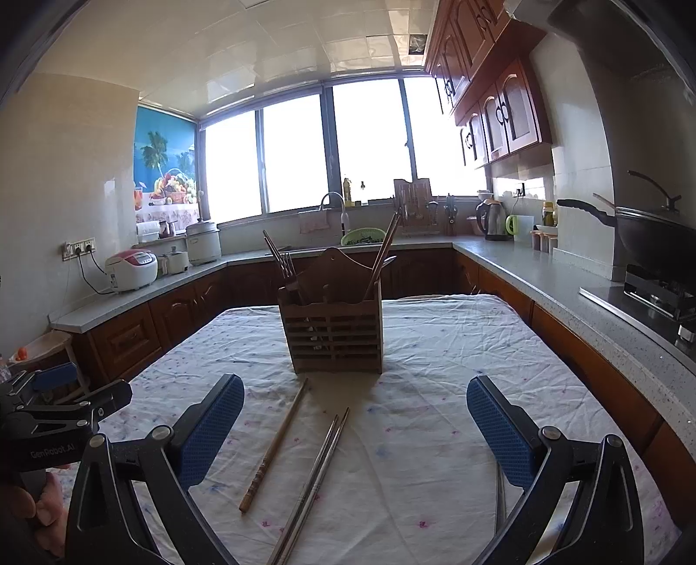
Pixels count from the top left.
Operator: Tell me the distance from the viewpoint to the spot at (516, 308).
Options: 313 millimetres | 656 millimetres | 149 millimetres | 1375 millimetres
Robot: 656 millimetres
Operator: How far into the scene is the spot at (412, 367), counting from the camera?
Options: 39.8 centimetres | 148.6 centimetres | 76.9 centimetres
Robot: 39.8 centimetres
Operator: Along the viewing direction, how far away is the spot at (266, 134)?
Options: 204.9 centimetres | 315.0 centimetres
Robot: 204.9 centimetres
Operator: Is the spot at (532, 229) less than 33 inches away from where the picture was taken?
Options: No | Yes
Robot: No
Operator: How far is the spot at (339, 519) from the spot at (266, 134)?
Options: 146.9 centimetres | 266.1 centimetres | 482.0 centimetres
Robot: 266.1 centimetres
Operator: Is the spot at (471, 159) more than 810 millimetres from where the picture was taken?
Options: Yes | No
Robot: Yes
